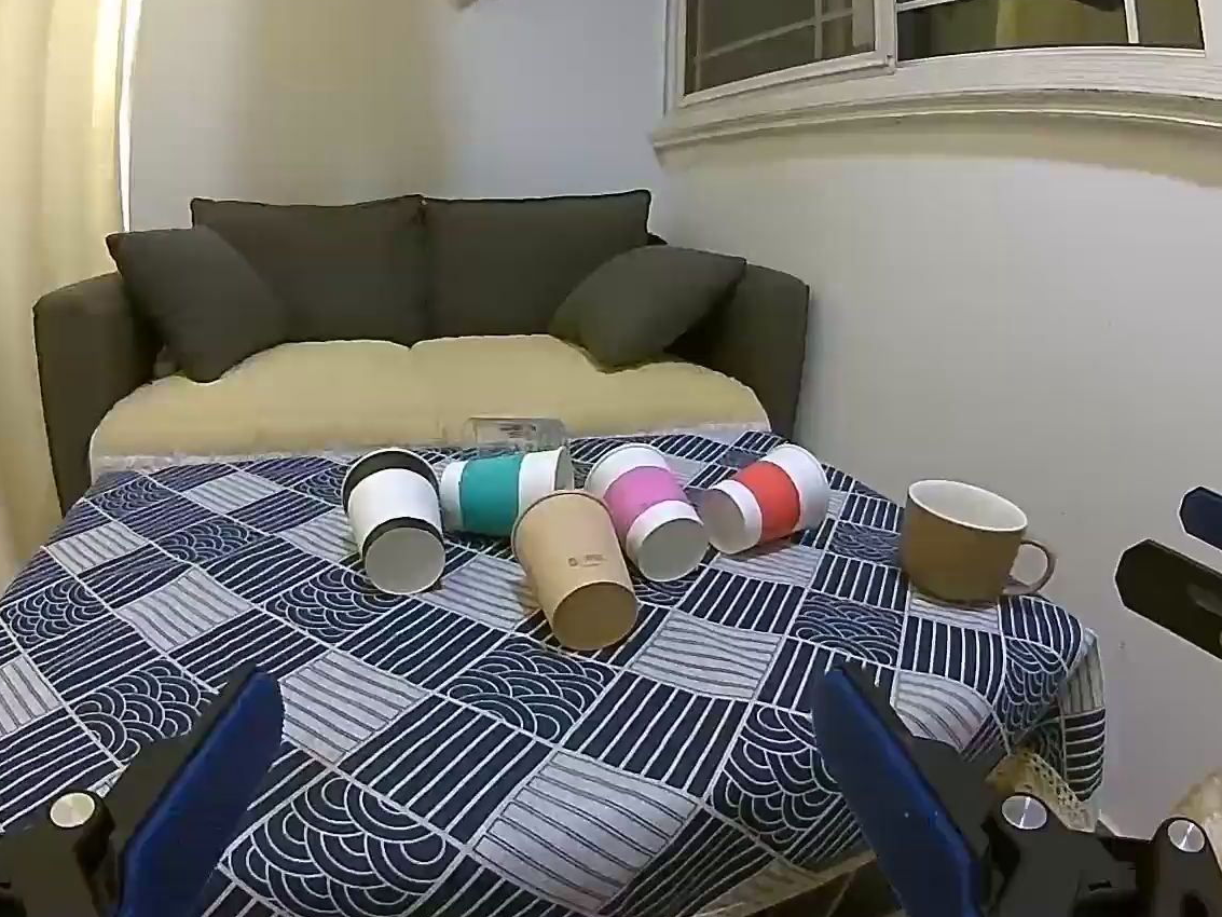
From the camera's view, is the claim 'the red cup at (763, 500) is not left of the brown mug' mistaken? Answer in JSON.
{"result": "yes"}
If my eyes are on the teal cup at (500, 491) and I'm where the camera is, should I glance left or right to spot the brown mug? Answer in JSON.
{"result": "right"}
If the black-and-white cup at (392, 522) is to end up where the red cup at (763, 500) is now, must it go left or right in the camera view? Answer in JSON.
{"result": "right"}
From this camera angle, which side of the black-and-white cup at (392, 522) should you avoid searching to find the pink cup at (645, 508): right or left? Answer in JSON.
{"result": "left"}
